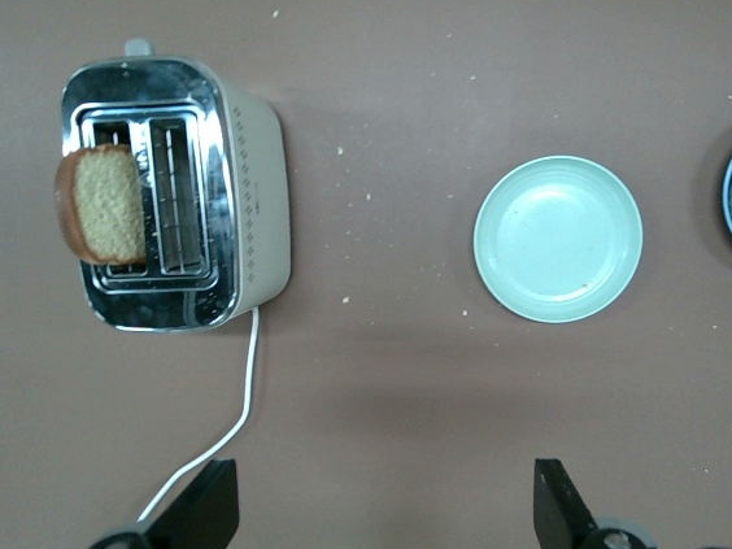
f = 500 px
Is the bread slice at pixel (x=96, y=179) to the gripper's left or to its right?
Left.

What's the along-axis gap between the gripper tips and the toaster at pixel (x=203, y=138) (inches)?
11.6 inches or so.

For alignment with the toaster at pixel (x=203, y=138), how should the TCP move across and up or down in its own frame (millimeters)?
Go 183 millimeters to the left and 162 millimeters up.

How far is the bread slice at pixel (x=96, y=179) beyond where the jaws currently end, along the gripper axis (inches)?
Looks like 10.9 inches.

